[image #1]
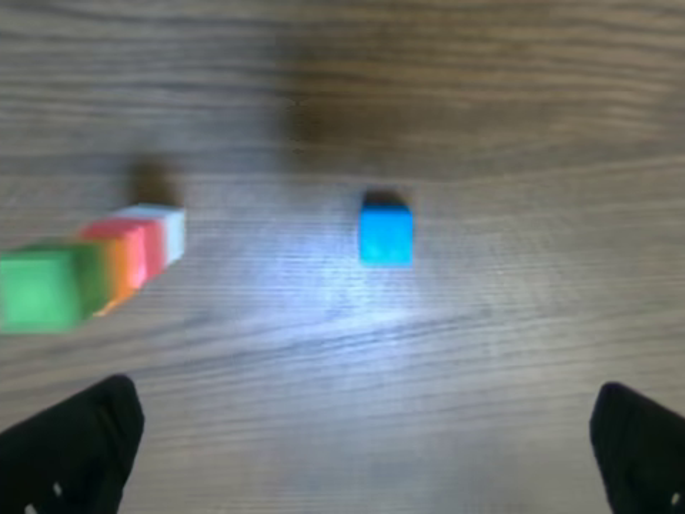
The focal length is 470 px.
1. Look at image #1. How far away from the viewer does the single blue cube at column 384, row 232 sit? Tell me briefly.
0.229 m or so.
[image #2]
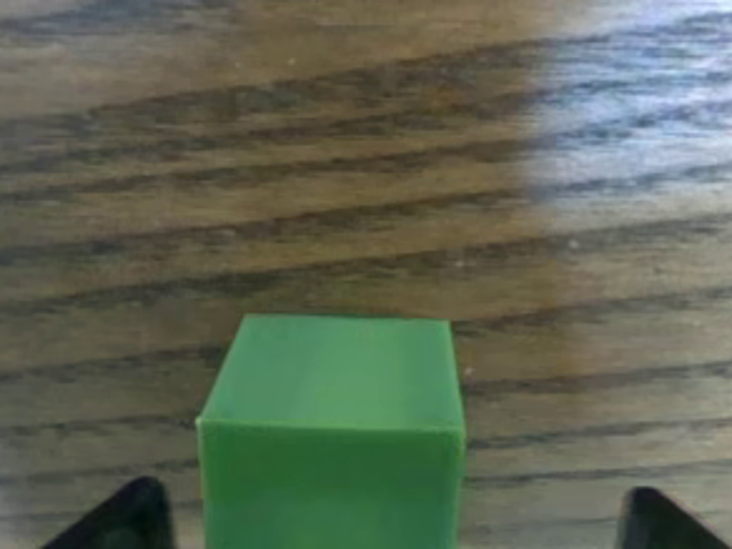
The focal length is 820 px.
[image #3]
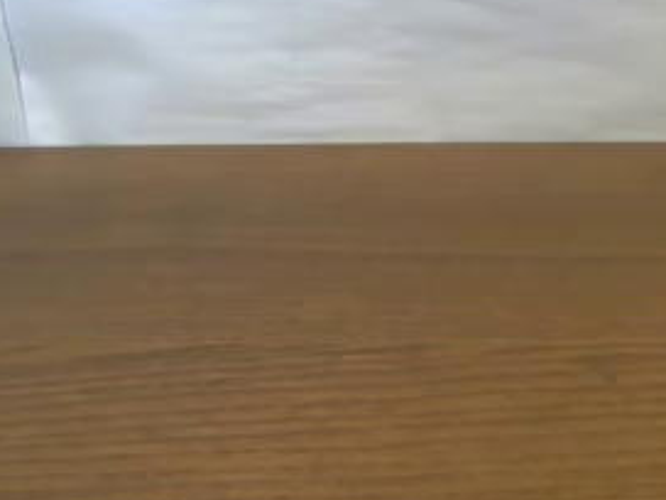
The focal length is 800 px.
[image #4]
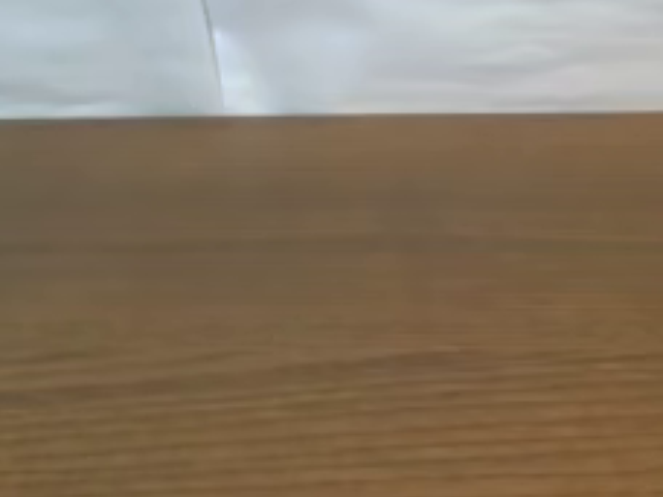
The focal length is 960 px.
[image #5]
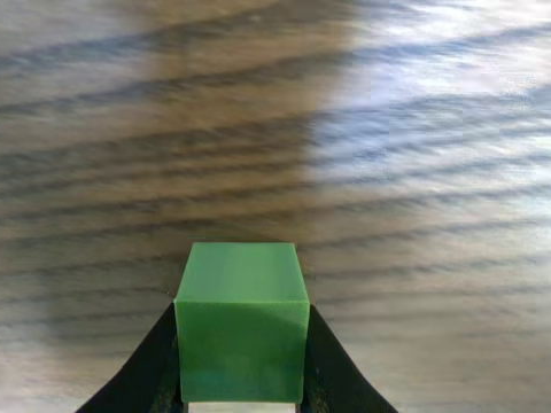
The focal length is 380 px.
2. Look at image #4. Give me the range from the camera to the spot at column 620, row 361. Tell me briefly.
The spot at column 620, row 361 sits about 0.394 m away.
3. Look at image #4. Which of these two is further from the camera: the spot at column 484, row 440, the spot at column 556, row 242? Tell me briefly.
That's the spot at column 556, row 242.
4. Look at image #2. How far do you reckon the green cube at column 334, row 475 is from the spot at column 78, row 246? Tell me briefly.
Best guess: 0.044 m.
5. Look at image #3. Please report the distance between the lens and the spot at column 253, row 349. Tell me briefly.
It's roughly 0.416 m from the lens.
